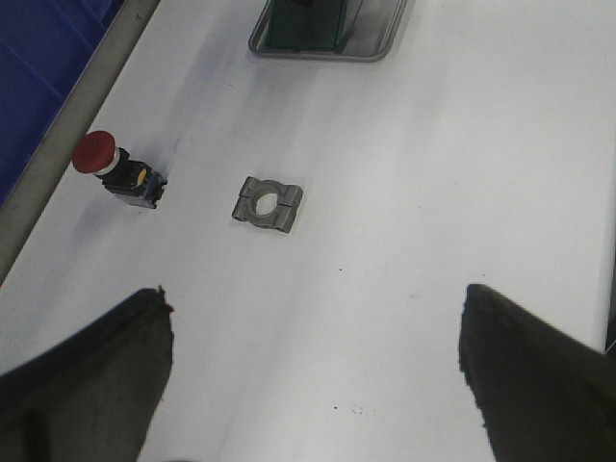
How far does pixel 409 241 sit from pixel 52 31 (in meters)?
0.360

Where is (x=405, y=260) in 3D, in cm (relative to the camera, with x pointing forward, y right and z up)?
(32.6, 6.7, -3.4)

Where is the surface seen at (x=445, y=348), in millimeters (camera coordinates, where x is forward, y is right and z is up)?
(295, 85, -85)

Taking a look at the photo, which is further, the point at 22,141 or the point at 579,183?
the point at 22,141

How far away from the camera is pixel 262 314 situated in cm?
34.1

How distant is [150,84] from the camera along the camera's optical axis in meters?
0.477

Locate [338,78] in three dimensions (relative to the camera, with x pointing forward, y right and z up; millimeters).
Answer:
(411, 26, 115)

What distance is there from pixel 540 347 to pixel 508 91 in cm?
31.5

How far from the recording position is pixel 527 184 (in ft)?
1.056

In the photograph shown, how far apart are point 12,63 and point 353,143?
0.289m

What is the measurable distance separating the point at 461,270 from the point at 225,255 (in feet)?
0.575

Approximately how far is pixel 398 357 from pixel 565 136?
0.189 m

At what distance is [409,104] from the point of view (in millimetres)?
378

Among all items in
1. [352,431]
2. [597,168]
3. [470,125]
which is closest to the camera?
[352,431]

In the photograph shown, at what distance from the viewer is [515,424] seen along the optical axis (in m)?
0.091

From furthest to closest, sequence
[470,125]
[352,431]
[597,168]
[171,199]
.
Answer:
[171,199] > [470,125] > [597,168] > [352,431]

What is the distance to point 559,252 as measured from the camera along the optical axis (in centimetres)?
29.8

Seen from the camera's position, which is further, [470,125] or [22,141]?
[22,141]

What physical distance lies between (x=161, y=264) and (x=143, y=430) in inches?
11.52

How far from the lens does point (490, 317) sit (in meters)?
0.099

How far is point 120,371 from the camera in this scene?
9.2 cm

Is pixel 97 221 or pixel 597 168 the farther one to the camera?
pixel 97 221

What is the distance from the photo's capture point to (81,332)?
0.091m
